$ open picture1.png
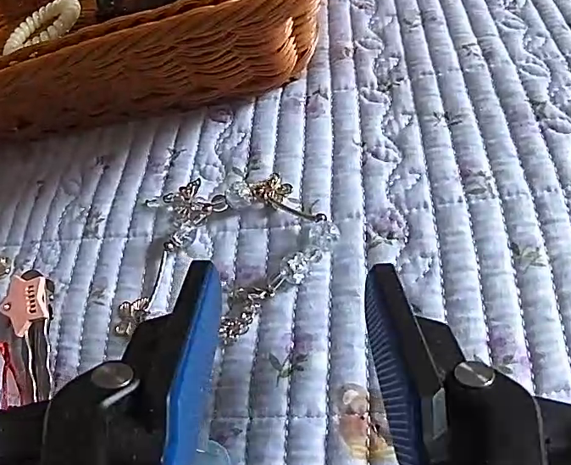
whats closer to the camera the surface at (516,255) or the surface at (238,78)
surface at (516,255)
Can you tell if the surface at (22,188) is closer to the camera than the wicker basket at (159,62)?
No.
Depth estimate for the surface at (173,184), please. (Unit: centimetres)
20.0
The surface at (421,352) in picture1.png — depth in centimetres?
9.1
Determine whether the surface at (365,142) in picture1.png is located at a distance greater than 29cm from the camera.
No.
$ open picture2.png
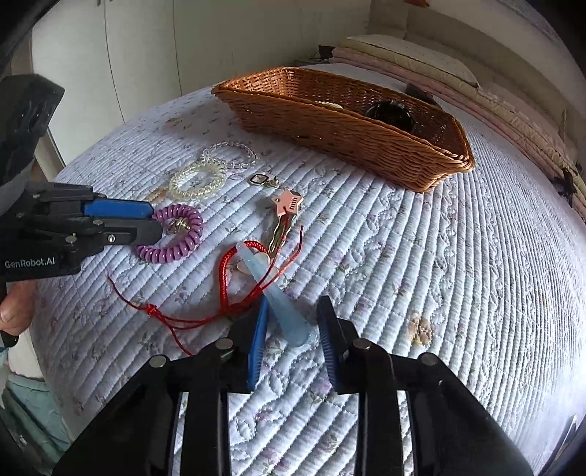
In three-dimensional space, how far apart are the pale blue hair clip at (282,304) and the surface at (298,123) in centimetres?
17.1
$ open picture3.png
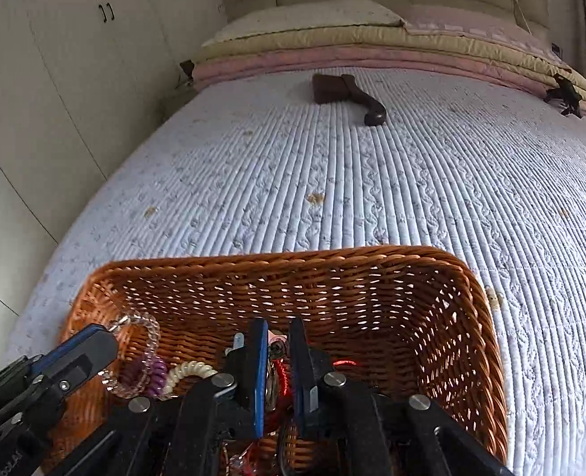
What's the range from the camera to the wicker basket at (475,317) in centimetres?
11.7
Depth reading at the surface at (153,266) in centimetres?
18.2
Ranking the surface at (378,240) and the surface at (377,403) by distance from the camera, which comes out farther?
surface at (378,240)
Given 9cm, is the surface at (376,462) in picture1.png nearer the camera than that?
No.
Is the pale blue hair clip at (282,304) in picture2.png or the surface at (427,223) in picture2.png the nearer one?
pale blue hair clip at (282,304) in picture2.png
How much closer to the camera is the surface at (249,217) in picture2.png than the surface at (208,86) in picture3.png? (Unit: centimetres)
68.8
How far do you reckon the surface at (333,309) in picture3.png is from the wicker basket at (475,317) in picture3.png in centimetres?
9.0
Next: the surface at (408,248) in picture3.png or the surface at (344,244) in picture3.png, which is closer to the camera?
surface at (408,248) in picture3.png
